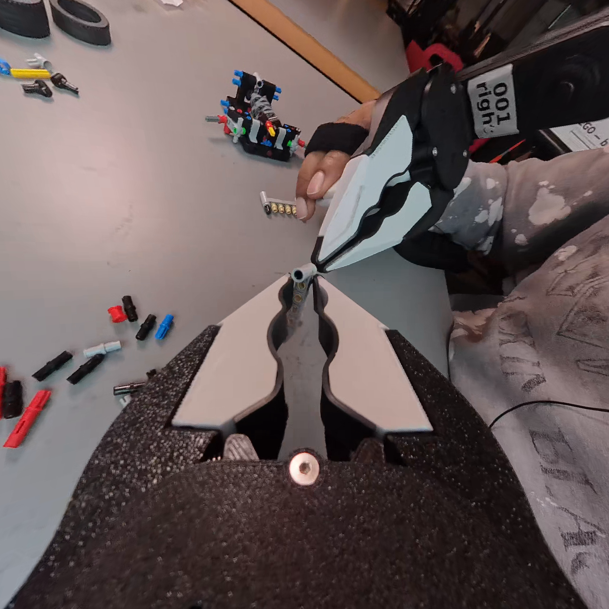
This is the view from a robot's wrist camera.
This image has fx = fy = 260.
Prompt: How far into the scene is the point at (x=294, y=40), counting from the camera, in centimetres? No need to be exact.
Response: 47 cm

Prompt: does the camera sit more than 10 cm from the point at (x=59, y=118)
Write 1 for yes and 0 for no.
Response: 1

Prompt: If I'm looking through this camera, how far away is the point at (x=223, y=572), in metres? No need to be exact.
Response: 0.04 m

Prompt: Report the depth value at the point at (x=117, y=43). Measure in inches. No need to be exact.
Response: 10 in

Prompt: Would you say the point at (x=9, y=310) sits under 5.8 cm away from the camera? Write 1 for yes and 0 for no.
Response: 0

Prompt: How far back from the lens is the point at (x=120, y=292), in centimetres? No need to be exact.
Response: 16 cm

